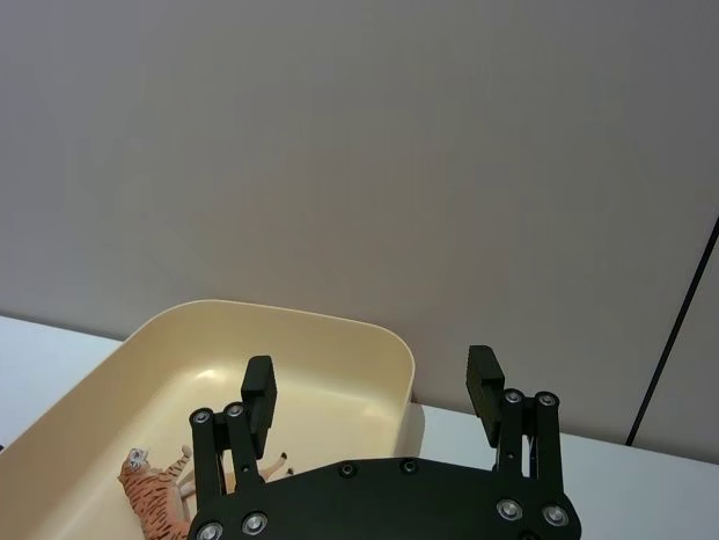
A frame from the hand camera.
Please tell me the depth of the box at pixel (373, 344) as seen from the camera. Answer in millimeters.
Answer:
Roughly 380 mm from the viewpoint.
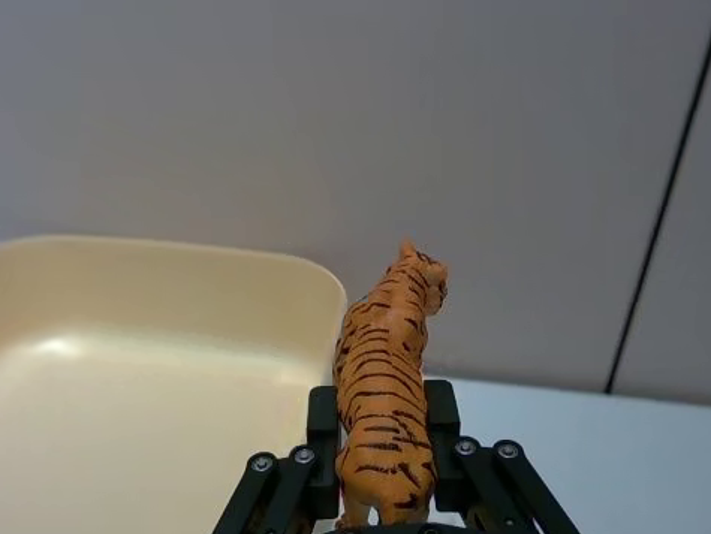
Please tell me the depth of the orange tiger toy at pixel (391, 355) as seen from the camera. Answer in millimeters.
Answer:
Roughly 162 mm from the viewpoint.
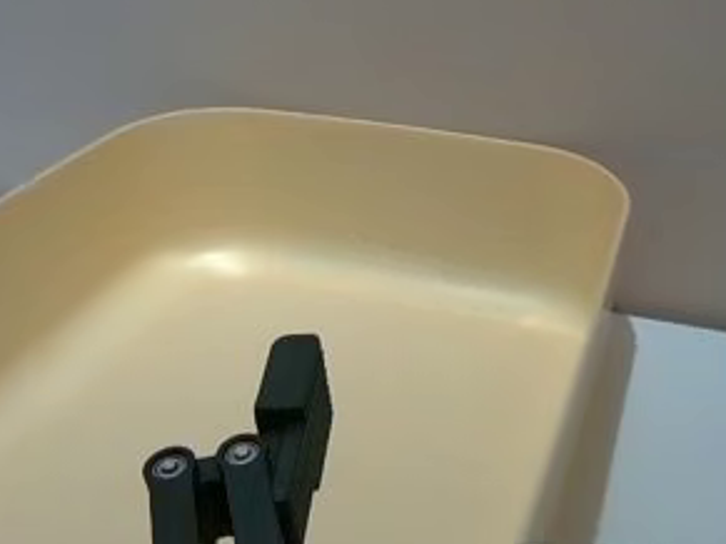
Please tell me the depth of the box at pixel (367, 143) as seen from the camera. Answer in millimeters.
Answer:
Roughly 473 mm from the viewpoint.
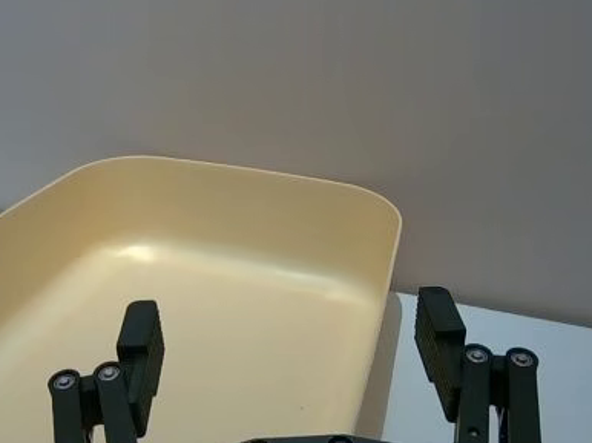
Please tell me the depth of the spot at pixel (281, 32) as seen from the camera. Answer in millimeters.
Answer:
Roughly 392 mm from the viewpoint.
